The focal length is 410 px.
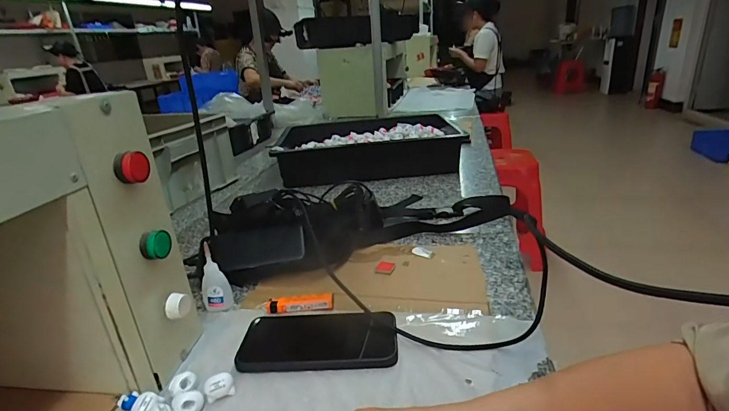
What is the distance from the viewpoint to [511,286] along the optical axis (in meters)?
0.52

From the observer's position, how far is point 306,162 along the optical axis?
963mm

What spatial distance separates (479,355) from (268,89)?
1.54 meters

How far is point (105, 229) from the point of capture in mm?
339

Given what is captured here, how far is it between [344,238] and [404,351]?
9.90 inches

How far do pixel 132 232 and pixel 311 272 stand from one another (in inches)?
9.83

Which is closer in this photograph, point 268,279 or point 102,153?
point 102,153

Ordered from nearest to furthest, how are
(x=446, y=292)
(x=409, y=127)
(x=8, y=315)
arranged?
(x=8, y=315) → (x=446, y=292) → (x=409, y=127)

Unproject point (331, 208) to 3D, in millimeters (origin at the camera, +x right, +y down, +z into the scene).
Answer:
(-52, 5, 653)

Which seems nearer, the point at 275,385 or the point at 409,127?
the point at 275,385

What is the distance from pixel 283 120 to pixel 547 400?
161.6 centimetres

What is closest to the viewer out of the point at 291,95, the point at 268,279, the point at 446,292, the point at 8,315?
the point at 8,315

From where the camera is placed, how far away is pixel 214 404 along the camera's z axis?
0.37 metres

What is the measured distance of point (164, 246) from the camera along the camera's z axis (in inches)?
15.44

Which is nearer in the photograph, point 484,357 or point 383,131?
point 484,357

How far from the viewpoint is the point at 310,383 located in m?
0.39

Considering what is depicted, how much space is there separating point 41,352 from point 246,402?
0.20 metres

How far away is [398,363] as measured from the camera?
0.40 meters

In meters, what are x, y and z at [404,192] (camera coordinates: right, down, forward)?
(0.086, -0.028, 0.876)

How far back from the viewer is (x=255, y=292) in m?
0.56

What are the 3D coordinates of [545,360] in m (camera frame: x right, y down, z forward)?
(0.178, 0.152, 0.399)

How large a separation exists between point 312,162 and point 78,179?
0.66 meters

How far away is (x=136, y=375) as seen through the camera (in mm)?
374
